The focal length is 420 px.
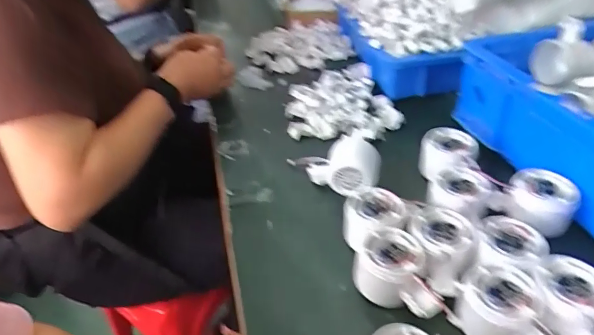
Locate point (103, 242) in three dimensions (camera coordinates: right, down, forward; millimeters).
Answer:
(-289, 112, 631)

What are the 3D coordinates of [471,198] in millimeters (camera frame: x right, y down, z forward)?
(180, 32, 437)

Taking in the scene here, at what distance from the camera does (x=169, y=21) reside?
1275 mm

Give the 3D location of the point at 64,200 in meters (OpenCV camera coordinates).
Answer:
(-0.284, 0.040, 0.517)

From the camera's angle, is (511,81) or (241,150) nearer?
(511,81)

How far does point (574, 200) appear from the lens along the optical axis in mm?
437

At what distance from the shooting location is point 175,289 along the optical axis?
2.296 ft

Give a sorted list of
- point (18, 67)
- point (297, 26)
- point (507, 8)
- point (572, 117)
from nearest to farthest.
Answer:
point (572, 117), point (18, 67), point (507, 8), point (297, 26)

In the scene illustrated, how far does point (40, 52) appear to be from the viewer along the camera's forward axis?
0.499 m

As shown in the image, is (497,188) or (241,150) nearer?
(497,188)

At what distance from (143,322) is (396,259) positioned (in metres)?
0.610

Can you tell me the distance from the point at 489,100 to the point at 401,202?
0.741 feet

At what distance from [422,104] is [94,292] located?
0.615 meters

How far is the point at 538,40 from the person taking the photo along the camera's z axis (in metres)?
0.599

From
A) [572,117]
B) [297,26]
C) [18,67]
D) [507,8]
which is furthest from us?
[297,26]

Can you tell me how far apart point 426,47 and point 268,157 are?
31.5 centimetres

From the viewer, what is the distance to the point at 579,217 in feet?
1.464

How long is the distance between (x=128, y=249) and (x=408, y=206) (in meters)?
0.425

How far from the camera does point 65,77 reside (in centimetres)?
51.9

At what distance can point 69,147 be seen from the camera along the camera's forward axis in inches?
19.61

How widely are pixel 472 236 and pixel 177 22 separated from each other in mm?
1173

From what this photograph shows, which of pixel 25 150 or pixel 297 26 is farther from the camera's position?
pixel 297 26

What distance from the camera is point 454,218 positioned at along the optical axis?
1.365 feet
